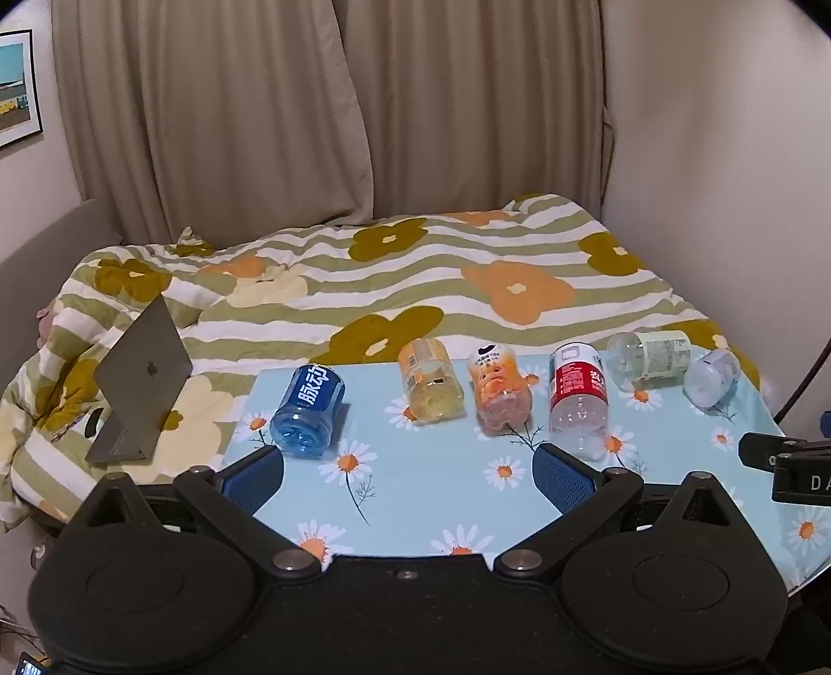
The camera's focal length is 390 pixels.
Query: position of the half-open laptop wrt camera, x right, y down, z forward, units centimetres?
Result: (-52.2, 3.7, 63.0)
